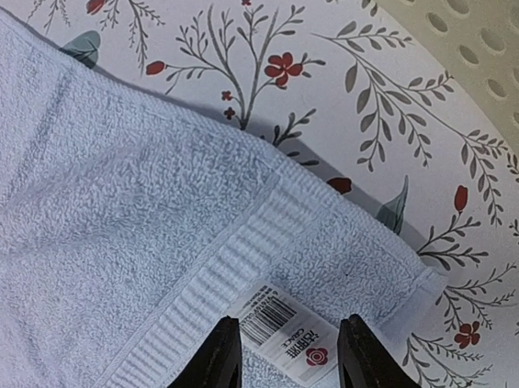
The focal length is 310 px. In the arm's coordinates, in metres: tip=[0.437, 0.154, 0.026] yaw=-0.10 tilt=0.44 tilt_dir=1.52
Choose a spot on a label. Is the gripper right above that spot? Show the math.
Label: pixel (280, 329)
Going straight down, the gripper lands at: (290, 309)
Gap right in the picture ~ -0.004 m
Gap up in the picture ~ -0.008 m
Picture right, in the arm's axes = (cos(yaw), sin(yaw)) = (cos(-0.10), sin(-0.10)) = (0.995, -0.100)
Picture up, in the arm's axes = (-sin(yaw), cos(yaw)) = (0.100, 0.995)
Move = gap right * picture right + gap up * picture up = -0.004 * (0.995, -0.100) + (-0.008) * (0.100, 0.995) = (-0.005, -0.008) m
Target = tip + move = (0.437, 0.154) + (-0.005, -0.008) = (0.432, 0.146) m
Length of the move = sqrt((-0.005)**2 + (-0.008)**2) = 0.009 m
Lined up (within 0.02 m)? 0.009 < 0.02, so yes
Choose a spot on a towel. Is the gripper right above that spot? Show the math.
Towel: pixel (140, 212)
Going straight down, the gripper lands at: (290, 309)
Gap right in the picture ~ -0.059 m
Gap up in the picture ~ 0.037 m
Picture right, in the arm's axes = (cos(yaw), sin(yaw)) = (cos(-0.10), sin(-0.10)) = (0.995, -0.100)
Picture up, in the arm's axes = (-sin(yaw), cos(yaw)) = (0.100, 0.995)
Move = gap right * picture right + gap up * picture up = -0.059 * (0.995, -0.100) + 0.037 * (0.100, 0.995) = (-0.055, 0.043) m
Target = tip + move = (0.437, 0.154) + (-0.055, 0.043) = (0.382, 0.197) m
Length of the move = sqrt((-0.055)**2 + 0.043**2) = 0.070 m
Lined up (within 0.02 m)? 0.070 >= 0.02, so no
